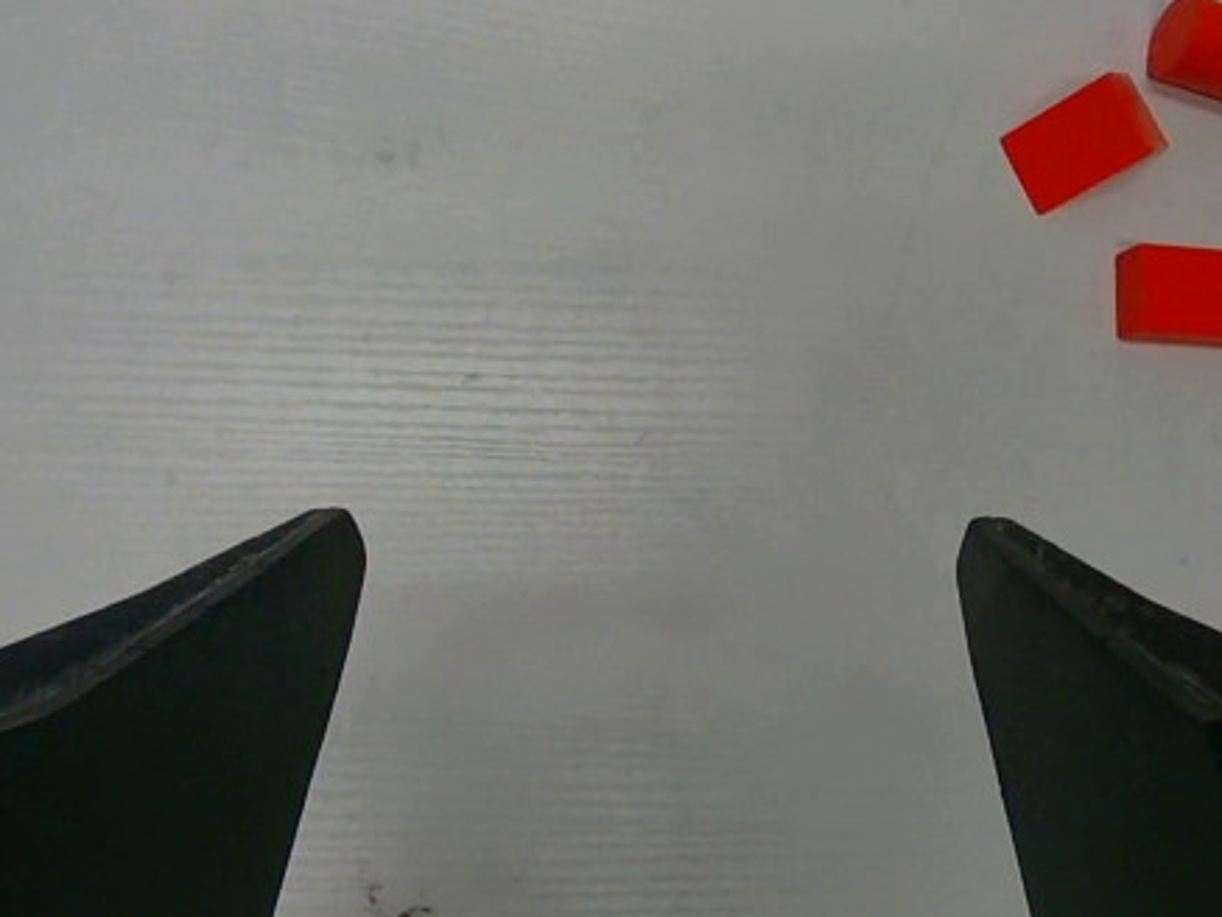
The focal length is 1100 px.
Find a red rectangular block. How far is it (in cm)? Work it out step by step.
Location: (1187, 297)
Opposite edges: (1205, 346), (1212, 251)
Span in the image = √((1212 − 1205)² + (346 − 251)²) = 95 px
Physical span ≈ 2.7 cm
Depth = focal length × physical span ÷ span in the image = 1100 × 2.7 ÷ 95 = 31.3 cm
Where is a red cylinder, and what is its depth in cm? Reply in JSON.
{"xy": [1217, 48], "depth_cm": 30.0}
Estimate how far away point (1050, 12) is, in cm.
31.5
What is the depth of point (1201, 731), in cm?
8.0
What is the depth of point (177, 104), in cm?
26.7
